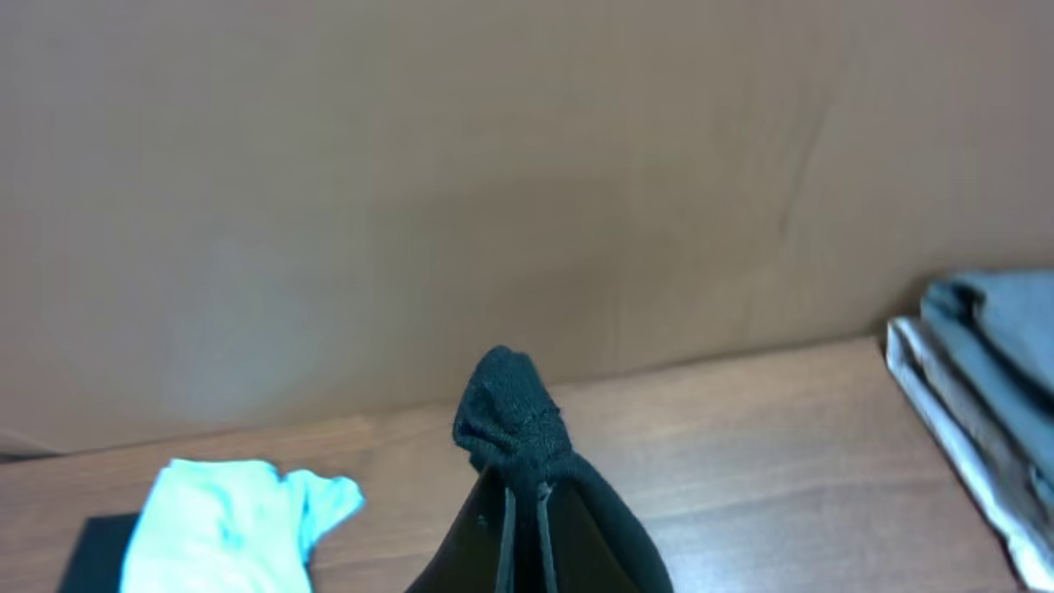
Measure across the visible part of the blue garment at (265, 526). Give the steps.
Real size ≈ 20.9 cm
Endpoints: (137, 526), (335, 526)
Size in the image = 335 − 137 = 198 px
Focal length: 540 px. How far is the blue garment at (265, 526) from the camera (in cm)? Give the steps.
Depth = focal length × real size ÷ size in the image = 540 × 20.9 ÷ 198 = 57.0 cm
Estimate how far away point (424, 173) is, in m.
0.35
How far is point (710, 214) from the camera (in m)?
0.43
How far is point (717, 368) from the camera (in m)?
0.61
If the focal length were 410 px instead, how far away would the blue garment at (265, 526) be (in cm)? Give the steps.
Depth = focal length × real size ÷ size in the image = 410 × 20.9 ÷ 198 = 43.3 cm
